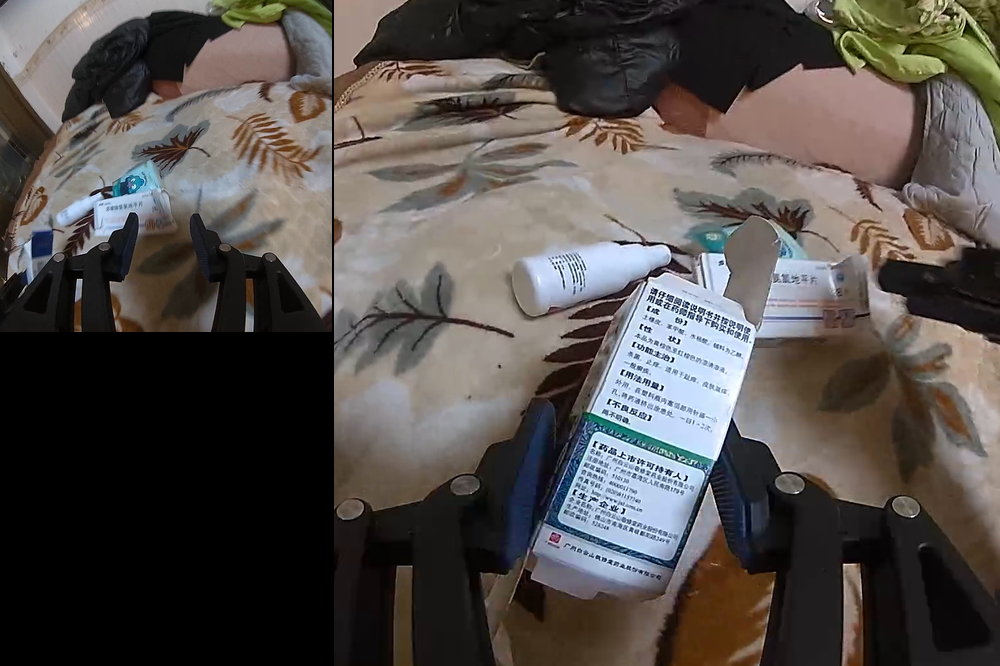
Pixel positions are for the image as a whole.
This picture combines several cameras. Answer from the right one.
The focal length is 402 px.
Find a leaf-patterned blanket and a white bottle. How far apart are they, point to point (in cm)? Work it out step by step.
Leaf-patterned blanket: at (337, 294), depth: about 18.3 cm
White bottle: at (584, 278), depth: about 20.0 cm
Offset in the image plane: about 14.2 cm
Depth offset = 20.0 - 18.3 = 1.7 cm
Straight-line distance = sqrt(offset in the image plane^2 + depth offset^2) = sqrt(14.2^2 + 1.7^2) = 14.3 cm
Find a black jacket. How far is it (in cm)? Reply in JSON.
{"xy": [592, 26], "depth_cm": 40.8}
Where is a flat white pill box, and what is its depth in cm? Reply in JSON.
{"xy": [806, 303], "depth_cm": 22.3}
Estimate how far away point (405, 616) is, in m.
0.087
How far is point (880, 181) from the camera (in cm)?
57.7
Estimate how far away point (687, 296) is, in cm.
11.0
